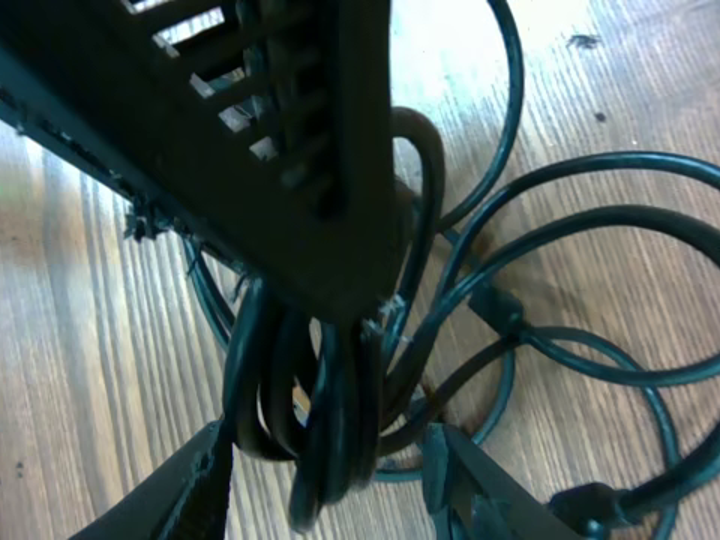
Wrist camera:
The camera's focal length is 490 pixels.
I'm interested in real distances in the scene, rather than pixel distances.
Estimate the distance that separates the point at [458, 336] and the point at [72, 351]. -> 220 mm
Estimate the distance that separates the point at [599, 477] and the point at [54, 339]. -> 294 mm
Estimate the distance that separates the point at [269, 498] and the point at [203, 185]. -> 228 mm
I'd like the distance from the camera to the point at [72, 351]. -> 275 mm
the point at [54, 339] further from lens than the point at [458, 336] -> yes
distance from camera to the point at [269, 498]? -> 241 mm
